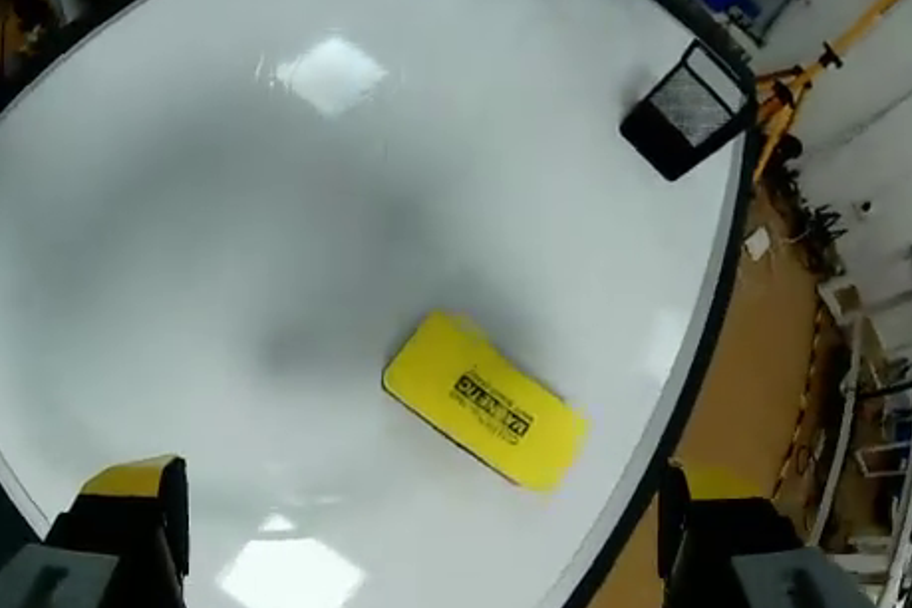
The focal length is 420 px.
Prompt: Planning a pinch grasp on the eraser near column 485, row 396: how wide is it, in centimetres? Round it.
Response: 5 cm, roughly.

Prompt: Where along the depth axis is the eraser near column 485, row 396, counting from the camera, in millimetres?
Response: 204 mm, roughly.

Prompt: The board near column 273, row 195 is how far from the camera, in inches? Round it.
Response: I'd say 9 in.

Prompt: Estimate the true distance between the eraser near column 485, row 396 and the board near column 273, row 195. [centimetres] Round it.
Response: Around 17 cm.

